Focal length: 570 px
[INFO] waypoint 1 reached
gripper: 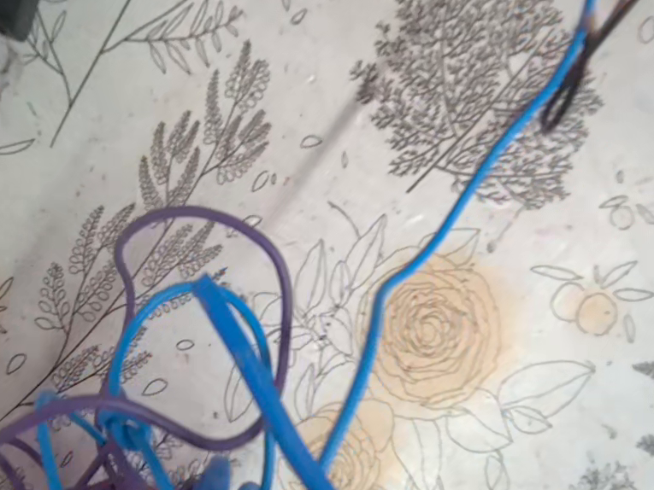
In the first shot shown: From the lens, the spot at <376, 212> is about 16cm away.
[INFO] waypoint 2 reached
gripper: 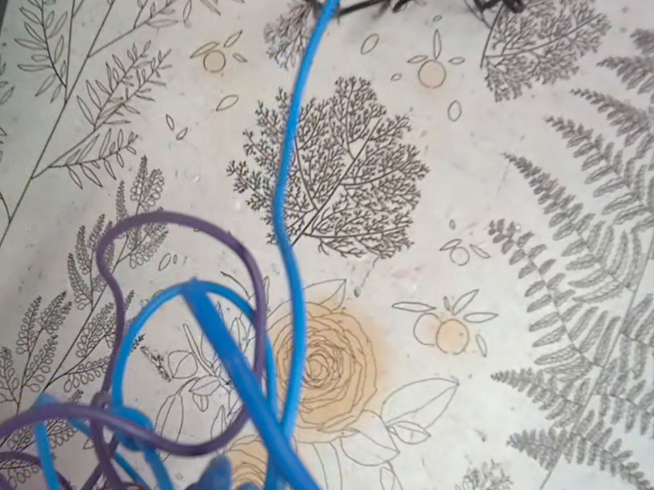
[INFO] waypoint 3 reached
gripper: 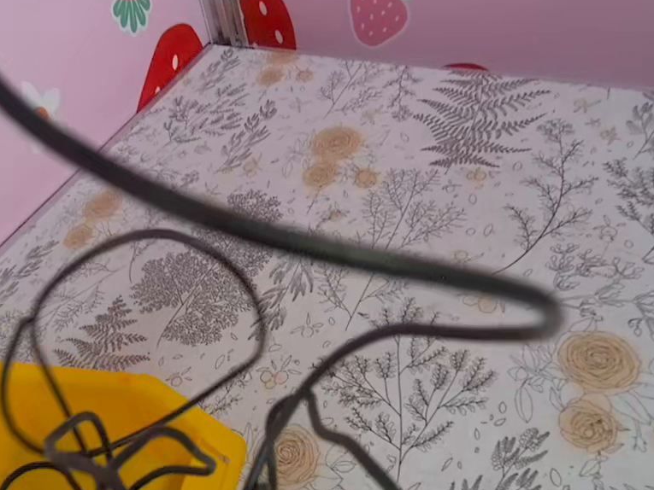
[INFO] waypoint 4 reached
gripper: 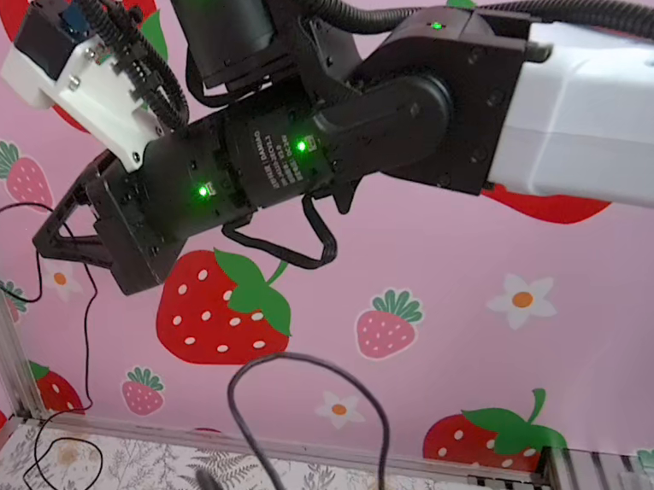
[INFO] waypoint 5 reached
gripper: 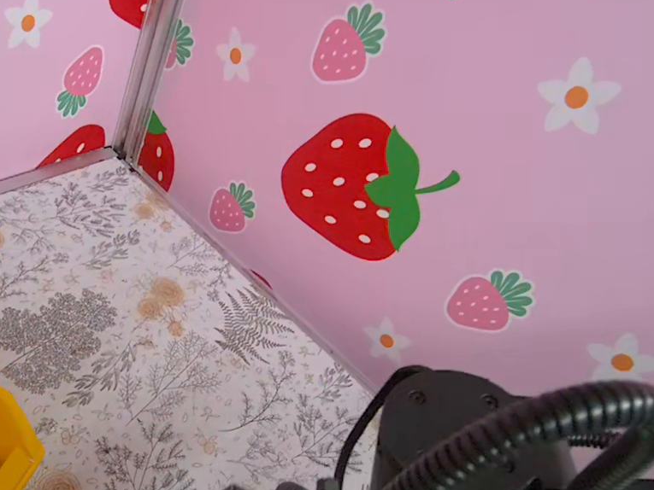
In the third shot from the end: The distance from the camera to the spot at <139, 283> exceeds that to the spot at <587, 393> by 10cm.
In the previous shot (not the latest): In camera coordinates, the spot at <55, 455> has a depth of 71cm.
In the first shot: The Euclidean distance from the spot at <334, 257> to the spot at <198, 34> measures 6cm.
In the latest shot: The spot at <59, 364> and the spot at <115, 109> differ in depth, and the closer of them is the spot at <59, 364>.
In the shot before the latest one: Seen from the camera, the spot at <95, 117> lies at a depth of 30cm.
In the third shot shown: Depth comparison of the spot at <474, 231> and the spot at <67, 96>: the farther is the spot at <67, 96>.
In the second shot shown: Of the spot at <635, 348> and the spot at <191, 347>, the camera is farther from the spot at <635, 348>.
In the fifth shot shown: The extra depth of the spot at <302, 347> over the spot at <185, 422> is 17cm.
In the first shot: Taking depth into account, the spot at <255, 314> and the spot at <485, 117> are 8cm apart.
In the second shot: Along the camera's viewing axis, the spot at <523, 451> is 19cm out.
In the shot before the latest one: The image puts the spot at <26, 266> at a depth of 71cm.
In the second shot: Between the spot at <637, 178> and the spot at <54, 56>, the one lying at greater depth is the spot at <637, 178>.
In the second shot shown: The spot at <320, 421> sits 18cm from the camera.
